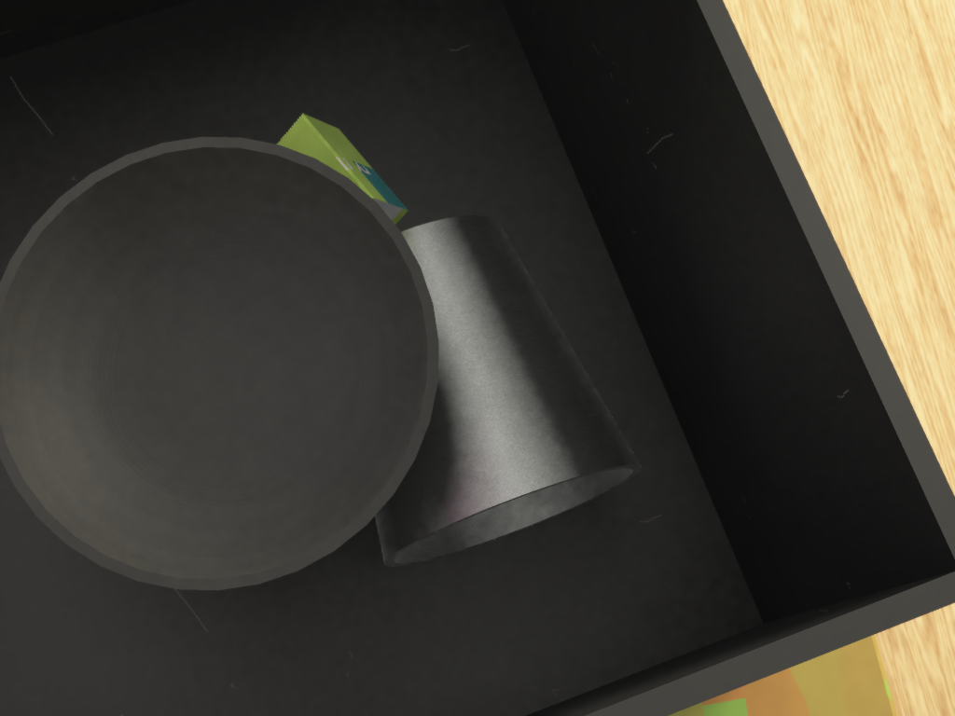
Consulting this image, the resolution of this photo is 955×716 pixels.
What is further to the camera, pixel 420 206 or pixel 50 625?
pixel 420 206

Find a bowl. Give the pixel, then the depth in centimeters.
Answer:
(213,363), 37.5 centimeters

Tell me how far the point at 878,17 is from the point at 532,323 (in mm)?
1122

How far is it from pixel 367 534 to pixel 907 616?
210mm

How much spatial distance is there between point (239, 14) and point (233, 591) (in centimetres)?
21.6

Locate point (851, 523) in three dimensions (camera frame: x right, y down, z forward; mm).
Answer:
(94, 42, 327)

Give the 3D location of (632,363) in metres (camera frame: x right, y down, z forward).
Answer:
(0.055, 0.002, 0.459)

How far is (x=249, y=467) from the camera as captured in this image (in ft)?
1.22

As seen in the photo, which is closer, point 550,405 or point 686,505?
point 550,405

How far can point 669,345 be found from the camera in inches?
17.05

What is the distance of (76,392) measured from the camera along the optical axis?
1.211 ft

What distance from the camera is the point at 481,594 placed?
1.428ft

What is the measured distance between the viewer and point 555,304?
0.46m

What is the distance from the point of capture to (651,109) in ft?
1.21

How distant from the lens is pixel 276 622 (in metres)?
0.43

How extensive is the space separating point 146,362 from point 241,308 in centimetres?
3.1

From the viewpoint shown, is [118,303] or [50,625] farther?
[50,625]

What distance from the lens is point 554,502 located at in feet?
1.43
